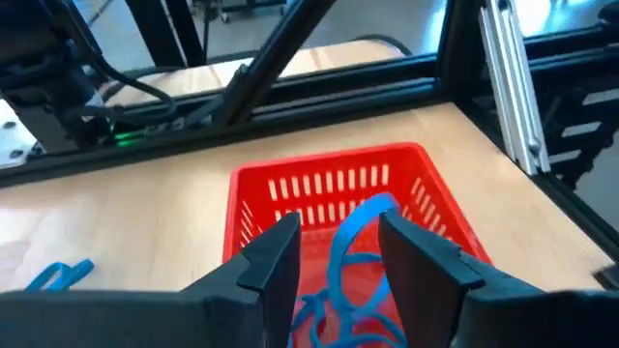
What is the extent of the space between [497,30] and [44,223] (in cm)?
38.6

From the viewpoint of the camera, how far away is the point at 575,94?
1.069 feet

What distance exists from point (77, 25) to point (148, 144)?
4.02 inches

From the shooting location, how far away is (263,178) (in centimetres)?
18.8

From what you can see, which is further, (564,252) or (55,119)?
(55,119)

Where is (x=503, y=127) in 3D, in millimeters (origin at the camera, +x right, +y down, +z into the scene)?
(155, -41, 252)

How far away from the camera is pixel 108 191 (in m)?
0.260

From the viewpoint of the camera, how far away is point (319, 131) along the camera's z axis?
29.3 cm

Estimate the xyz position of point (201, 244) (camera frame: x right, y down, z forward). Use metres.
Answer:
(-0.076, 0.046, 0.216)

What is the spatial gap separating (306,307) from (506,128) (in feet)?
0.684

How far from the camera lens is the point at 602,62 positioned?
0.314 metres

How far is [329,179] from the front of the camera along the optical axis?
0.211 metres

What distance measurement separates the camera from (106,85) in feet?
1.163

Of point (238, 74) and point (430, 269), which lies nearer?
point (430, 269)

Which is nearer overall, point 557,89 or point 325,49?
point 557,89

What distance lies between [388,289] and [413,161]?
0.074m

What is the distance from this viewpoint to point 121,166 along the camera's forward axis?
282mm
